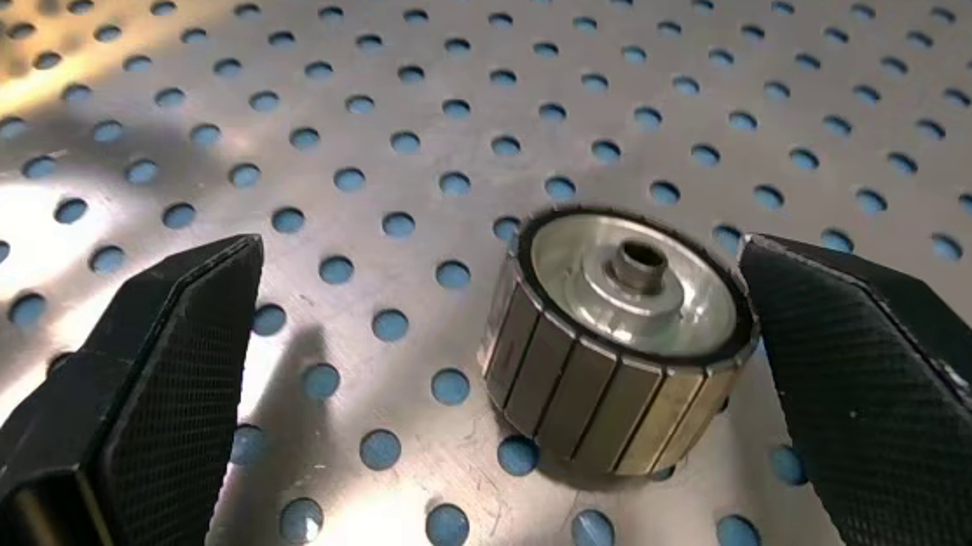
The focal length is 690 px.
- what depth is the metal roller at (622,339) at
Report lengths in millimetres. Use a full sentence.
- Relative to the camera, the metal roller at (622,339) sits at a depth of 95mm.
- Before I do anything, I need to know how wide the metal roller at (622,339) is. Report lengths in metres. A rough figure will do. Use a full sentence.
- Width-wise, the metal roller at (622,339) comes in at 0.04m.
